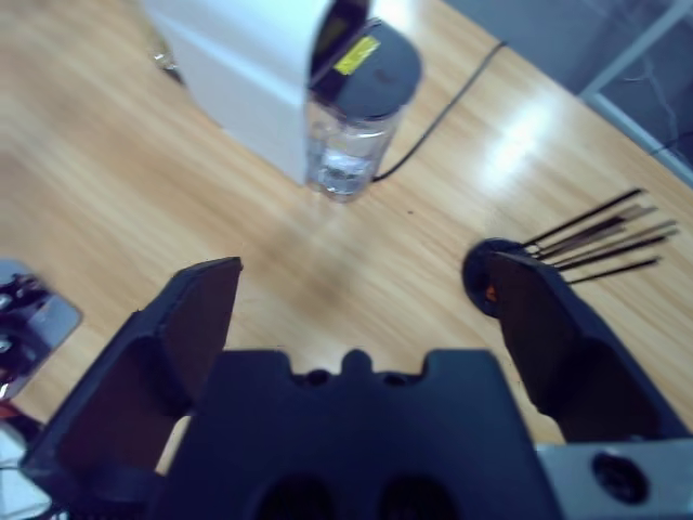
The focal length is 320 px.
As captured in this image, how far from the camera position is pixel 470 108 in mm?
484

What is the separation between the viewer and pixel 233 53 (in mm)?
271

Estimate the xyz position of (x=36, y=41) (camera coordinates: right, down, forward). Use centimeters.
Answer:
(-42.3, -31.0, 39.7)

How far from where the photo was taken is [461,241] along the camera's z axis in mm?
433

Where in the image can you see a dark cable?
(444, 108)

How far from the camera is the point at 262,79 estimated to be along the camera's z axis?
10.79 inches

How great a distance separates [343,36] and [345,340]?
30.0 centimetres

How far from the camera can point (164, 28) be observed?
0.300m

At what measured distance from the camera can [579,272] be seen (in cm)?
45.2

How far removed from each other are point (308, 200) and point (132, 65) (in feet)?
0.956

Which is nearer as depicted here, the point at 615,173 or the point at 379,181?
the point at 379,181

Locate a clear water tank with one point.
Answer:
[347,146]

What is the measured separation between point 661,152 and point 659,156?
0.88 inches

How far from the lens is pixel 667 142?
156.6cm

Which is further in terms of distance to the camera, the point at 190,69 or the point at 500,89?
the point at 500,89

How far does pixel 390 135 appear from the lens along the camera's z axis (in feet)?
1.054

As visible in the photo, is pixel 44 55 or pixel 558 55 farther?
pixel 558 55

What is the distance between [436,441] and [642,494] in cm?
3.0

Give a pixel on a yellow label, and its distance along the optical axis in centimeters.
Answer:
(360, 55), 26.8 centimeters

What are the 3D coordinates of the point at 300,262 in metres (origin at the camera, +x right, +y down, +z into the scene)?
(-0.067, -0.015, 0.391)
